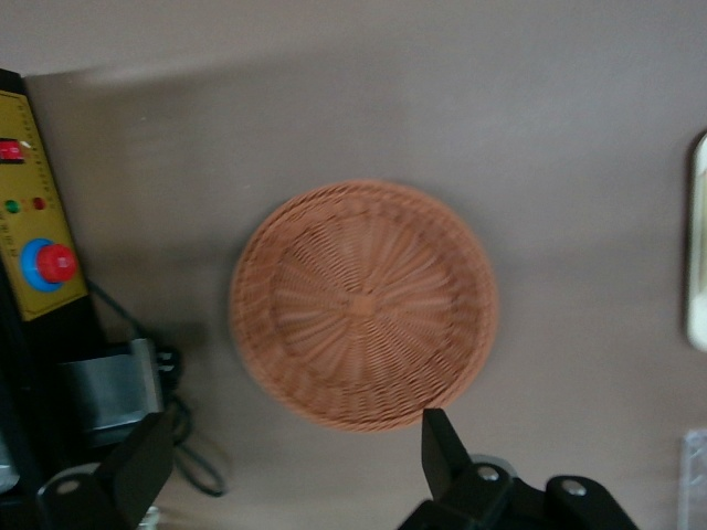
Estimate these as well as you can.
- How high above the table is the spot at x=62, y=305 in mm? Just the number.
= 57
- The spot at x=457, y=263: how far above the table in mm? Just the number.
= 32
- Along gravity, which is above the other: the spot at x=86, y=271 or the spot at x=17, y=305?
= spot at x=17, y=305
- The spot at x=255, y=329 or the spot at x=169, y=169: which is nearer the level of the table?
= spot at x=169, y=169
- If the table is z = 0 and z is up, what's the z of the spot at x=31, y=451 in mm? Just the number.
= 142
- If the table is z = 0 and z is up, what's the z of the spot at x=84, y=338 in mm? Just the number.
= 35
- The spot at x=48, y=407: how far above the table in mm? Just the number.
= 115
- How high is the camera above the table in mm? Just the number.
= 502
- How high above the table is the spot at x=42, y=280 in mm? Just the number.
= 78
